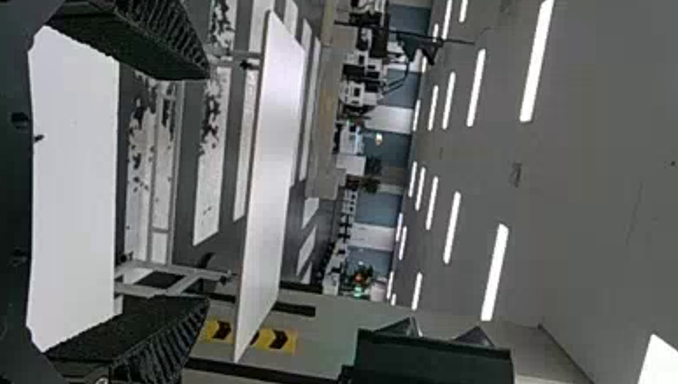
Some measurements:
How do the surface at 388,193 and the surface at 207,106 compare, which is closer to the camera?

surface at 207,106

How do the surface at 442,116 and the surface at 440,214 compare, which is closer to the camera?

surface at 440,214

How do the surface at 610,265 and the surface at 88,190 compare, which is closer to the camera?

surface at 88,190

For the log: distance between the surface at 388,193 and the surface at 209,344 in centimetres? Number only.

896

